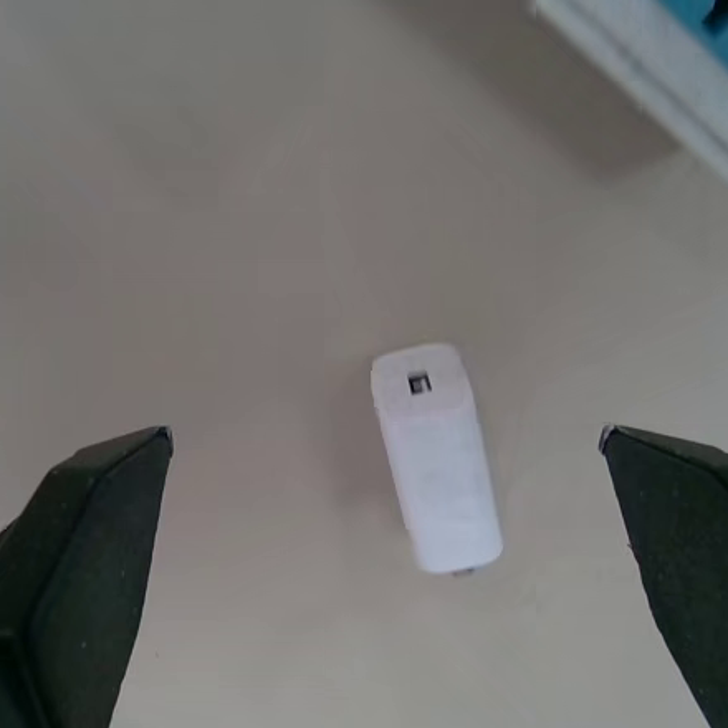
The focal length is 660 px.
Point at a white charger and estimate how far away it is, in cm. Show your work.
Location: (437, 459)
Opposite edges: (410, 347), (466, 570)
Apparent span = √((466 - 410)² + (570 - 347)²) = 230 px
Actual span ≈ 5.2 cm
Depth = focal length × actual span / apparent span = 660 × 5.2 / 230 = 14.9 cm
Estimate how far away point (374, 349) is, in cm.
15.3
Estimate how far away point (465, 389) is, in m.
0.138
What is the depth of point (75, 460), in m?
0.081
